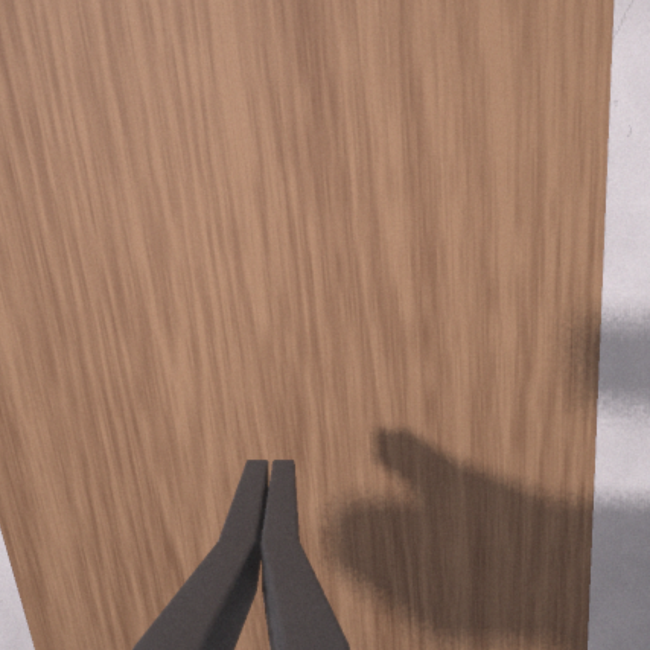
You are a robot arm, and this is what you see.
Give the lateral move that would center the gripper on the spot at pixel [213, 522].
left 0.029 meters
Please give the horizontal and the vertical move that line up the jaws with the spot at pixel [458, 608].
right 0.067 meters, down 0.103 meters
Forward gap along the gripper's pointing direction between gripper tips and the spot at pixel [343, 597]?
~0.068 meters
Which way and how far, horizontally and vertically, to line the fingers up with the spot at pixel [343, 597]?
right 0.021 meters, down 0.098 meters
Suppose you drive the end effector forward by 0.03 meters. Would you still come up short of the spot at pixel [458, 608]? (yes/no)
yes
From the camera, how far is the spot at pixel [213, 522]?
~0.213 meters
